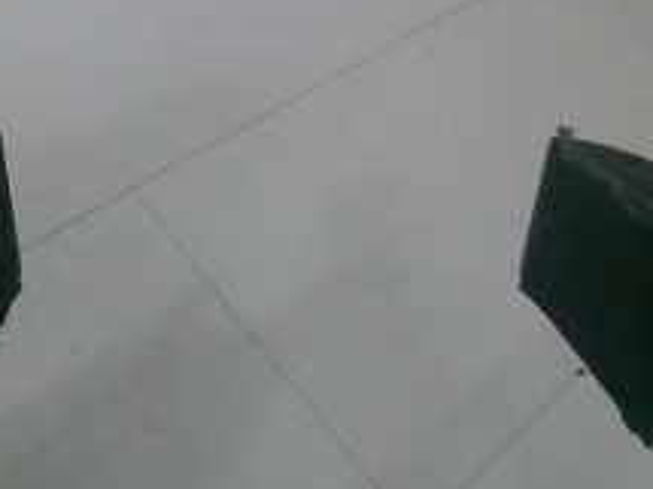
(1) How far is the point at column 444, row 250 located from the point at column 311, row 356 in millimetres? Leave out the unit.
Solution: 42
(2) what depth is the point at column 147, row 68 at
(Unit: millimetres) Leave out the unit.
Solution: 168
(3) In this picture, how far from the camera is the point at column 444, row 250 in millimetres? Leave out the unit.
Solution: 159
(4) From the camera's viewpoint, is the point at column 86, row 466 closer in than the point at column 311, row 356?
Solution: Yes.
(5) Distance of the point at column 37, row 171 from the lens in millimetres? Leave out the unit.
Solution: 146
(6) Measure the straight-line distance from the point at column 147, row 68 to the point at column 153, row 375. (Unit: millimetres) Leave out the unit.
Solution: 83
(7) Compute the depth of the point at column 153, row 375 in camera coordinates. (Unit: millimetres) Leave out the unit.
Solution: 129
